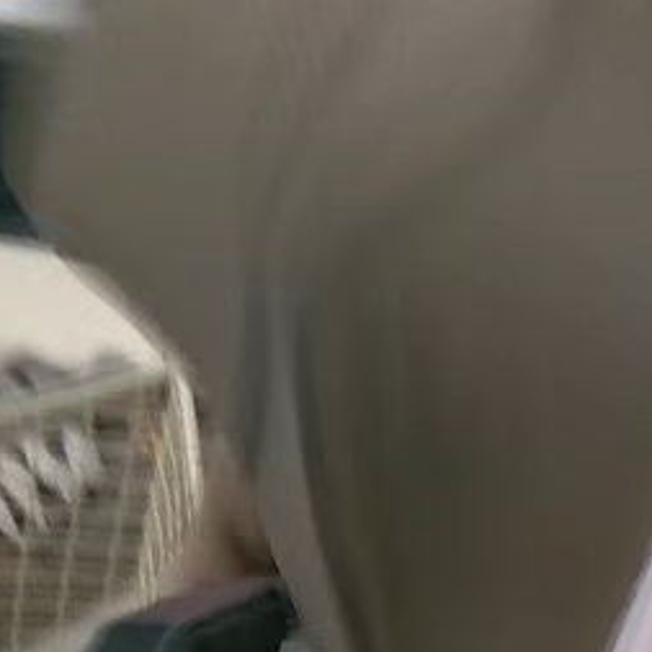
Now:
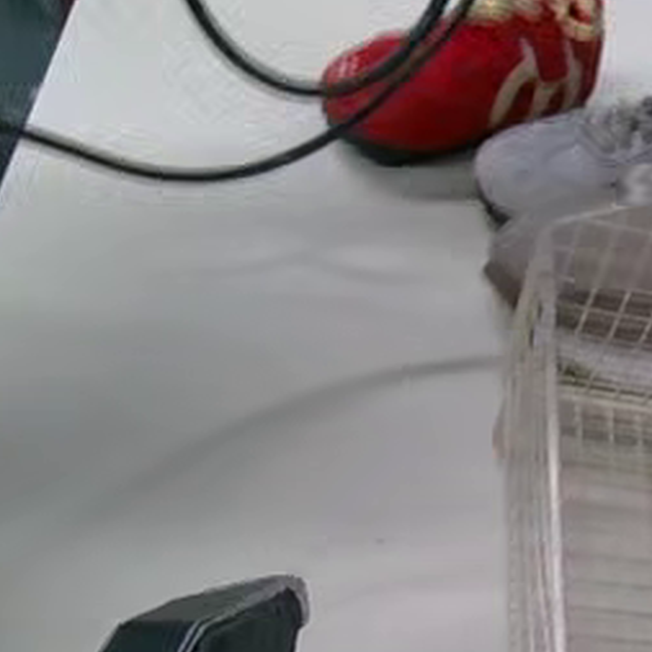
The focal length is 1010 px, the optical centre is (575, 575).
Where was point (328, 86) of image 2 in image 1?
out of view
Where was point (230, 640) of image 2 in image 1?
on the gripper
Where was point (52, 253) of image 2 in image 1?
out of view
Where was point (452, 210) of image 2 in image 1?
out of view
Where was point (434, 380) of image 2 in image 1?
out of view
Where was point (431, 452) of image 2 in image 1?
out of view
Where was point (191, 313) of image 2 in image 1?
out of view
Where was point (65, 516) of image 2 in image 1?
out of view
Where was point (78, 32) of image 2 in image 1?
out of view
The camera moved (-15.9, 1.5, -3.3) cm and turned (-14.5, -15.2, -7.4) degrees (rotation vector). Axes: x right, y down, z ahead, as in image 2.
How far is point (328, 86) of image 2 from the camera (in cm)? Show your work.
In image 1: out of view, so can't triangulate
Depth ~ 46.7 cm
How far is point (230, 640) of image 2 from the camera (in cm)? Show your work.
In image 1: it moves with the camera, so can't triangulate
Depth ~ 8.0 cm
